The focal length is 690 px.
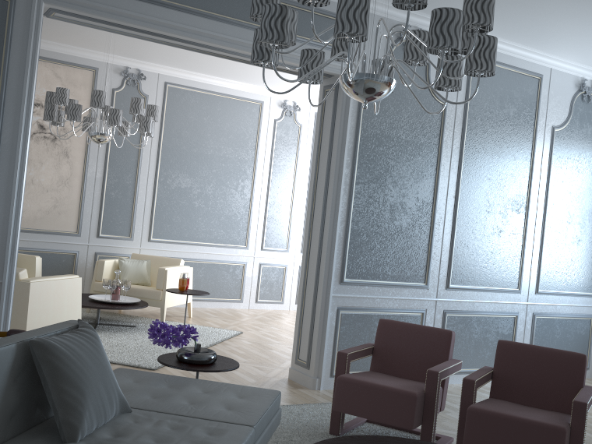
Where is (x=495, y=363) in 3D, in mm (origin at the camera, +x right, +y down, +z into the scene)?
(1067, 755, 3704)

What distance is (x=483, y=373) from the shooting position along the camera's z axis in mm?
3573

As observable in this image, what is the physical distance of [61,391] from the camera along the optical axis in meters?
2.21

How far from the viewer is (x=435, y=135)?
5219mm

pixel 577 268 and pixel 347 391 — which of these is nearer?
pixel 347 391

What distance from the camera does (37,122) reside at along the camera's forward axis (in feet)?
23.6

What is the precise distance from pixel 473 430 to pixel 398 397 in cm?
40

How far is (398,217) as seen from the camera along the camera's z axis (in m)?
5.08

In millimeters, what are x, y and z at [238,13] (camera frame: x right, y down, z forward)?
(-360, -1311, 4331)

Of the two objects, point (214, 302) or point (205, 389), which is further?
point (214, 302)

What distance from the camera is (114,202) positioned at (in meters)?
7.66

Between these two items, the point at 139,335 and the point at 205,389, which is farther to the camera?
the point at 139,335

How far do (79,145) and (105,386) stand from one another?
5.47 m

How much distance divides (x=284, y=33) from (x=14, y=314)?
126 inches

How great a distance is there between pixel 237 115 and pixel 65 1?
4614 mm

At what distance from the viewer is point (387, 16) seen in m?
4.93

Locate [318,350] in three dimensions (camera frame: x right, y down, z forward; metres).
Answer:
(0.15, 0.89, 4.79)

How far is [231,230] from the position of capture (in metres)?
8.42

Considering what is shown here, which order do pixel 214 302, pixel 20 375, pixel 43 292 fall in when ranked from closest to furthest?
pixel 20 375, pixel 43 292, pixel 214 302

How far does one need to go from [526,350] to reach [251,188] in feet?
17.4

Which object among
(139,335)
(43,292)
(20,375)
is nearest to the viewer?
(20,375)

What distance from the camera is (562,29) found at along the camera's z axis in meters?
5.07

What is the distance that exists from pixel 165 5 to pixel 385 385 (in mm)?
2508
